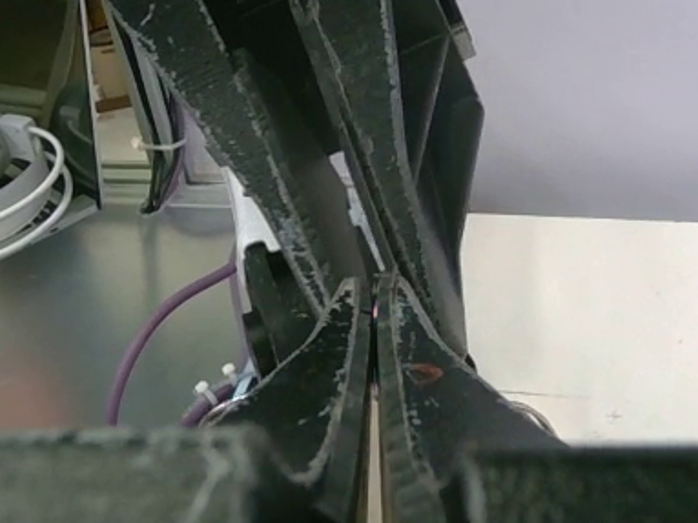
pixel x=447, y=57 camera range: 194 mm
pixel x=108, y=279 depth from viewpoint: 674 mm
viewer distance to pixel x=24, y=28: 740 mm
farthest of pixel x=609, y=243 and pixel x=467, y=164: pixel x=609, y=243
